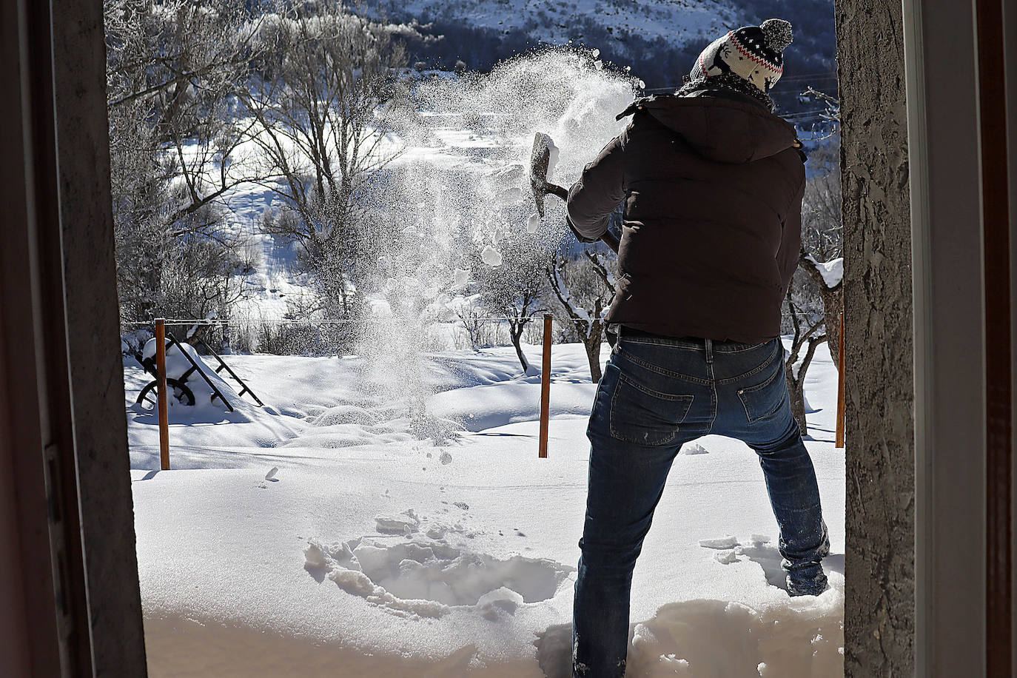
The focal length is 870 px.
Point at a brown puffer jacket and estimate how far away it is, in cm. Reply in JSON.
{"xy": [698, 217], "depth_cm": 229.6}
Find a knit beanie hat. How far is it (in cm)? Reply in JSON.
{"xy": [745, 57], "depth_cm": 238.5}
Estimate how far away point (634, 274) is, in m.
2.34
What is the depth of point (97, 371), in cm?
163.5
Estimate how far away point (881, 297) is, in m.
1.84
